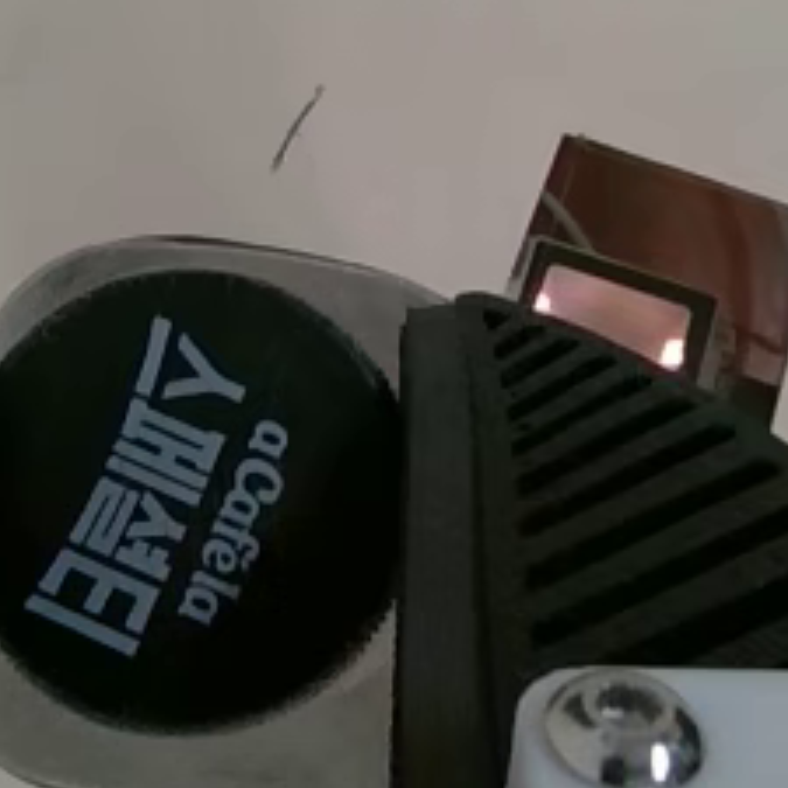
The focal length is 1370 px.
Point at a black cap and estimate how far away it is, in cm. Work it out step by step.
Pixel: (183, 457)
Edges: (180, 271), (180, 730)
Span in the image = 730 − 271 = 459 px
True span ≈ 3.7 cm
Distance = focal length × true span / span in the image = 1370 × 3.7 / 459 = 11.0 cm
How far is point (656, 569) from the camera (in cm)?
8.7
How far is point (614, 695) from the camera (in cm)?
7.0
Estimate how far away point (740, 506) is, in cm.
9.2
